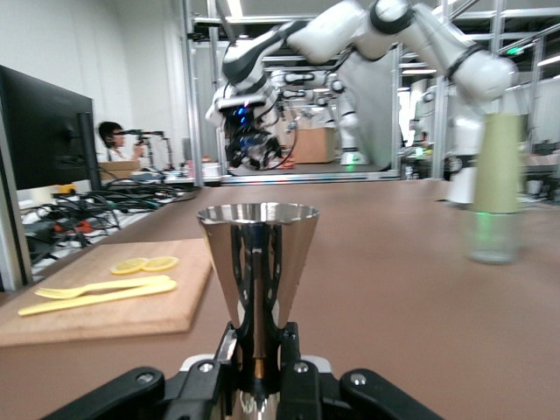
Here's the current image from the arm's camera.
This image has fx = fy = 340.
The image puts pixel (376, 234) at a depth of 74 centimetres.
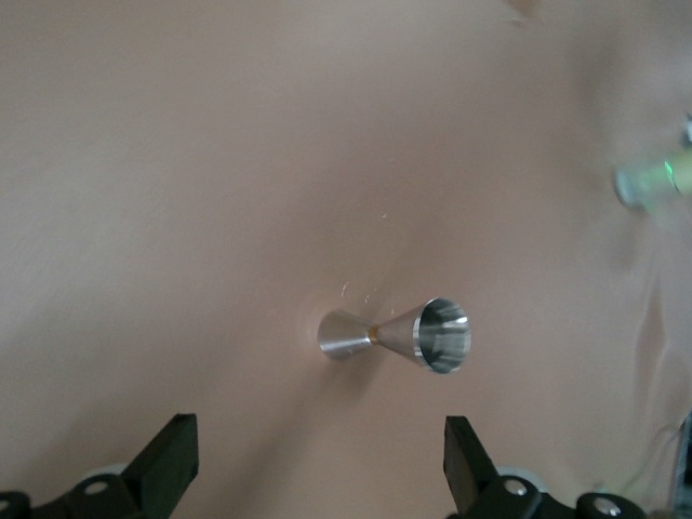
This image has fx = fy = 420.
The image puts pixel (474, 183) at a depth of 49 centimetres.
